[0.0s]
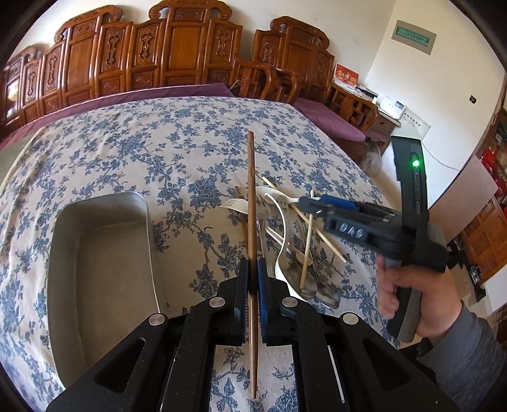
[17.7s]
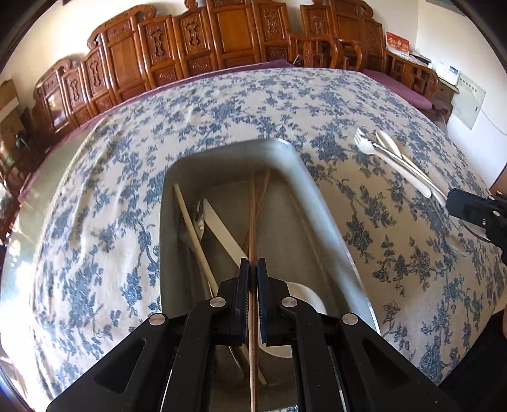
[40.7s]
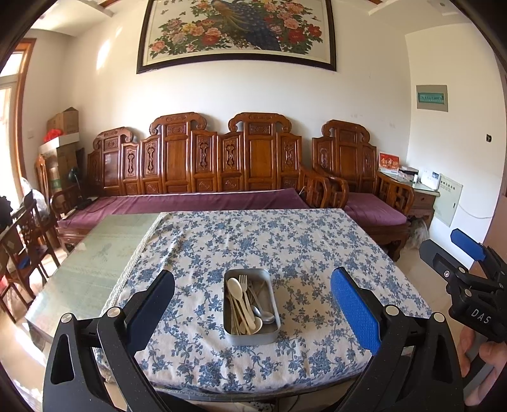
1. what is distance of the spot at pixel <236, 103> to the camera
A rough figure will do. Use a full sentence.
In camera coordinates, the spot at pixel <236, 103> has a depth of 144 centimetres.
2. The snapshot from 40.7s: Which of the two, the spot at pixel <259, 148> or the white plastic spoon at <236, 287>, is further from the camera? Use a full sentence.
Looking at the spot at pixel <259, 148> and the white plastic spoon at <236, 287>, the one further back is the spot at pixel <259, 148>.
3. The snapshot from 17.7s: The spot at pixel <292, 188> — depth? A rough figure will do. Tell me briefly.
The spot at pixel <292, 188> sits 20 centimetres from the camera.
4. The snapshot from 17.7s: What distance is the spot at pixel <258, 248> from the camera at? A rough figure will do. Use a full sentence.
Seen from the camera, the spot at pixel <258, 248> lies at a depth of 18 centimetres.
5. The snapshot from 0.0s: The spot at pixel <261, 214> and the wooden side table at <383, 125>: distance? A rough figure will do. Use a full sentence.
distance from the spot at pixel <261, 214> to the wooden side table at <383, 125> is roughly 159 centimetres
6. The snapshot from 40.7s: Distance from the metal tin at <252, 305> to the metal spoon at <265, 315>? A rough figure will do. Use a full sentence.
Taking depth into account, the metal spoon at <265, 315> and the metal tin at <252, 305> are 5 centimetres apart.
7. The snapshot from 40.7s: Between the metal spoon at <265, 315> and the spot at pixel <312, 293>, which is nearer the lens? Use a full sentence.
Comparing how far the spot at pixel <312, 293> and the metal spoon at <265, 315> are from the camera, the nearer is the metal spoon at <265, 315>.
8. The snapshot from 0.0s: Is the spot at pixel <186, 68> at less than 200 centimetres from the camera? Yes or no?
yes
